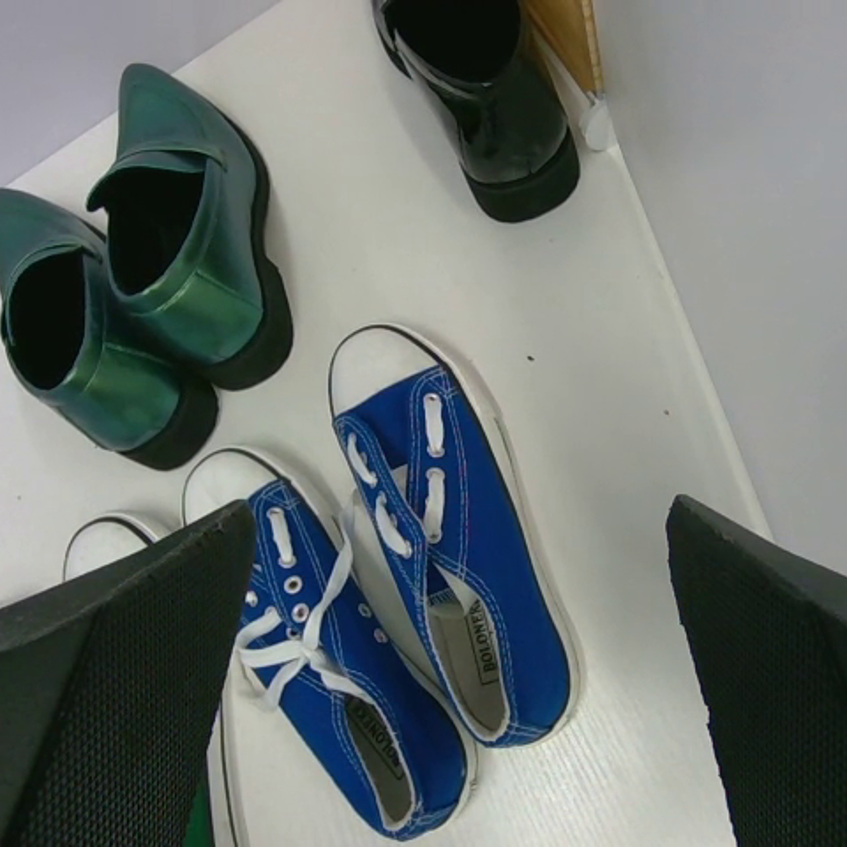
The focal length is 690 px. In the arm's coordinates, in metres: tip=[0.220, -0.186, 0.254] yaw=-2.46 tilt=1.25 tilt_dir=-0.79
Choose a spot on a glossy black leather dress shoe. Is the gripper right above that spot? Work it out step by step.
Glossy black leather dress shoe: at (472, 53)
Spot straight below the gripper: (591, 614)
Offset right in the picture ≈ -0.038 m
Offset up in the picture ≈ 0.313 m
Picture right, in the arm's axes = (cos(yaw), sin(yaw)) = (cos(-2.46), sin(-2.46)) = (-0.777, -0.630)
Picture up, in the arm's axes = (-sin(yaw), cos(yaw)) = (0.630, -0.777)
Move = offset right * picture right + offset up * picture up = -0.038 * (-0.777, -0.630) + 0.313 * (0.630, -0.777) = (0.227, -0.219) m
Goal = tip + move = (0.220, -0.186) + (0.227, -0.219) = (0.447, -0.405) m
Length of the move = sqrt(0.227^2 + (-0.219)^2) = 0.315 m
Lined up (within 0.02 m)? 0.315 >= 0.02, so no
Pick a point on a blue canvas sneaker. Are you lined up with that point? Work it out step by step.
Blue canvas sneaker: at (318, 657)
Spot straight below the gripper: (591, 614)
Offset right in the picture ≈ -0.128 m
Offset up in the picture ≈ -0.023 m
Picture right, in the arm's axes = (cos(yaw), sin(yaw)) = (cos(-2.46), sin(-2.46)) = (-0.777, -0.630)
Picture up, in the arm's axes = (-sin(yaw), cos(yaw)) = (0.630, -0.777)
Move = offset right * picture right + offset up * picture up = -0.128 * (-0.777, -0.630) + (-0.023) * (0.630, -0.777) = (0.085, 0.099) m
Goal = tip + move = (0.220, -0.186) + (0.085, 0.099) = (0.305, -0.087) m
Length of the move = sqrt(0.085^2 + 0.099^2) = 0.130 m
Lined up (within 0.02 m)? 0.130 >= 0.02, so no
